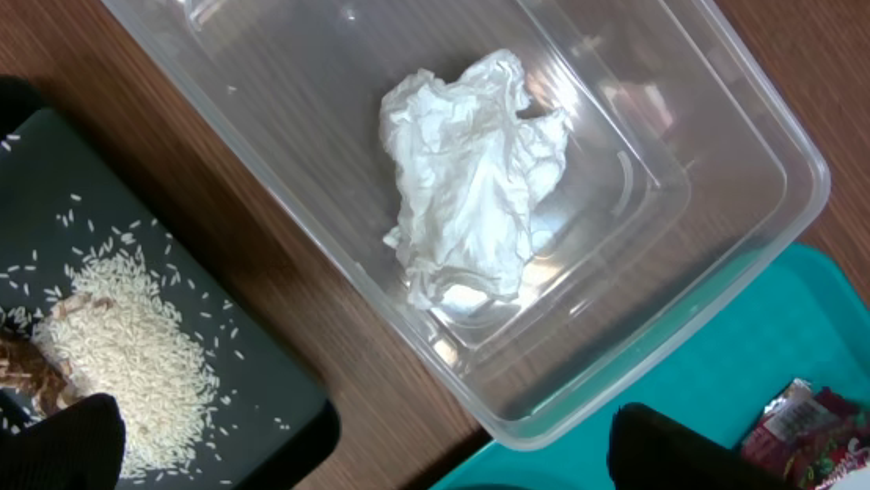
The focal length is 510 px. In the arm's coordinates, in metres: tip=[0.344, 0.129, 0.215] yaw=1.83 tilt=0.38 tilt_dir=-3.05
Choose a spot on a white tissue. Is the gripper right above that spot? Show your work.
White tissue: at (481, 157)
Where the gripper would land: (343, 266)
Error right in the picture ~ 0.069 m
Error up in the picture ~ 0.064 m
Picture right, in the arm's axes = (cos(yaw), sin(yaw)) = (cos(1.83), sin(1.83)) = (-0.256, 0.967)
Picture up, in the arm's axes = (-sin(yaw), cos(yaw)) = (-0.967, -0.256)
Move = error right * picture right + error up * picture up = 0.069 * (-0.256, 0.967) + 0.064 * (-0.967, -0.256) = (-0.080, 0.050) m
Goal = tip + move = (0.344, 0.129) + (-0.080, 0.050) = (0.264, 0.179) m
Distance to move = sqrt((-0.080)**2 + 0.050**2) = 0.094 m
Lined up (within 0.02 m)? 0.094 >= 0.02, so no
